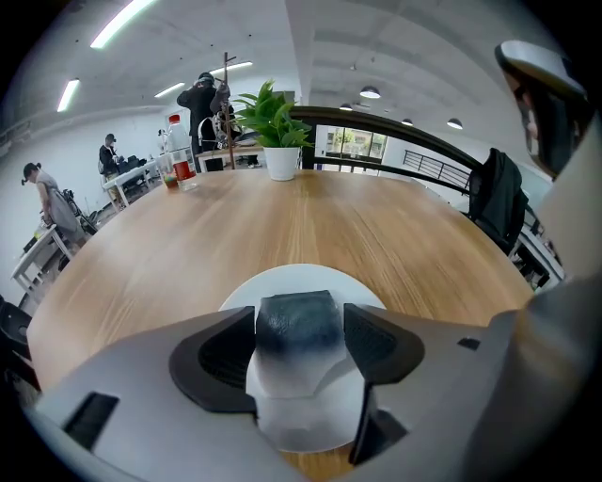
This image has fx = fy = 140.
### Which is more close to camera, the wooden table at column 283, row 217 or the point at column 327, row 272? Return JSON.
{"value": "point at column 327, row 272"}

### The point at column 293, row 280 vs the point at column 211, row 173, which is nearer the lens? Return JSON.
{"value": "point at column 293, row 280"}

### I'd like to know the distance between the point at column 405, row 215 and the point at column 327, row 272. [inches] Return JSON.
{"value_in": 10.5}

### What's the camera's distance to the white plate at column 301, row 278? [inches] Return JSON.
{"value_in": 5.5}

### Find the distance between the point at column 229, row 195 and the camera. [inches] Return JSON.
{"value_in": 12.6}

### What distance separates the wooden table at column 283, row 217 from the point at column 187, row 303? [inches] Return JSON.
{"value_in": 7.3}

